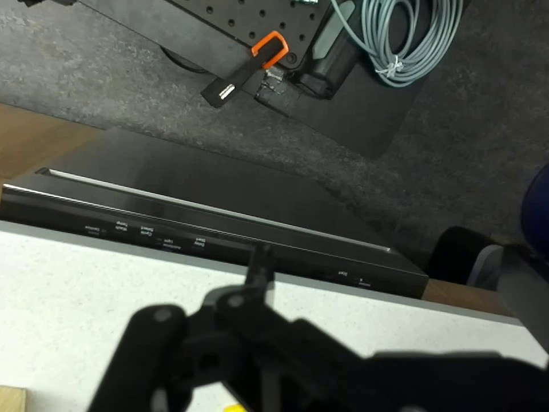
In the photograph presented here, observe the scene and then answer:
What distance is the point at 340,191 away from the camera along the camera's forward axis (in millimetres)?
1459

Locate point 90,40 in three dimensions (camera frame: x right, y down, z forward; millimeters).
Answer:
(-512, -463, 1211)

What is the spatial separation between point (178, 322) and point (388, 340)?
542 mm

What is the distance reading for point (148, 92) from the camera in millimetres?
1267

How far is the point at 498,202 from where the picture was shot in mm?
1599

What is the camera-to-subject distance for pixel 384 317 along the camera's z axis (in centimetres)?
57.7

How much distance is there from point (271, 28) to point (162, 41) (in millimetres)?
122

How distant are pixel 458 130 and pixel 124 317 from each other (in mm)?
1337

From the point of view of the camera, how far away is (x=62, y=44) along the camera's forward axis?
3.967ft

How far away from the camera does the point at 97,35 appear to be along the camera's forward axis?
3.969 feet

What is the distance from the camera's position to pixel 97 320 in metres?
0.501

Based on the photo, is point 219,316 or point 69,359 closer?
point 219,316

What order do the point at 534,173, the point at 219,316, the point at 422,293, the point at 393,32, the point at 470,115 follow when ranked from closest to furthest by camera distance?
the point at 219,316
the point at 393,32
the point at 422,293
the point at 470,115
the point at 534,173

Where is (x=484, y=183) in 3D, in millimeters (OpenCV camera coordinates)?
(807, -85, 1560)

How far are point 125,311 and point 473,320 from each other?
0.481 m

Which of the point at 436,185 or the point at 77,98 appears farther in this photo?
the point at 436,185

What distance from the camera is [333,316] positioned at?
56.0cm

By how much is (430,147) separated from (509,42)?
44.0 cm

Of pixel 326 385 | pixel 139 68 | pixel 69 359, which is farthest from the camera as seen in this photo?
pixel 139 68

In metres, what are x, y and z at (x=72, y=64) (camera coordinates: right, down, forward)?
(-0.567, -0.397, 1.226)

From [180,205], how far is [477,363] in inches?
23.19

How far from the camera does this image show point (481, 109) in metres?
1.458
